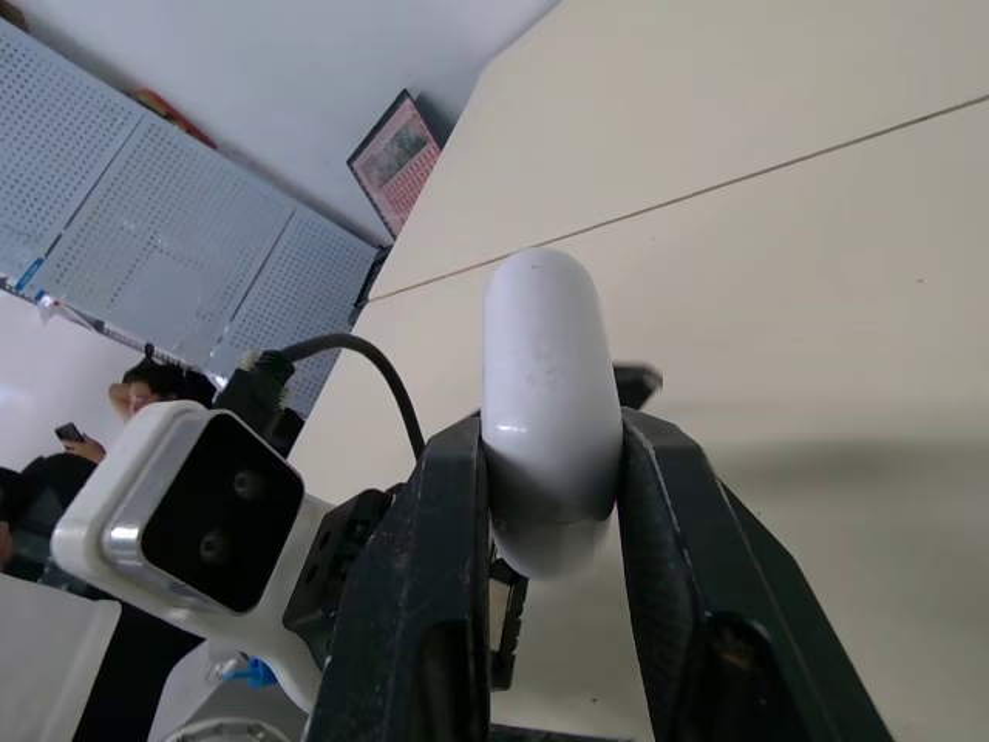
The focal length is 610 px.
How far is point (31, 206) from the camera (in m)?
1.108
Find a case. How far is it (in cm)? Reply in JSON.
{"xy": [541, 396], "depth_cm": 8.4}
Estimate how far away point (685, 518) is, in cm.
6.7
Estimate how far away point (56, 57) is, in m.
1.123
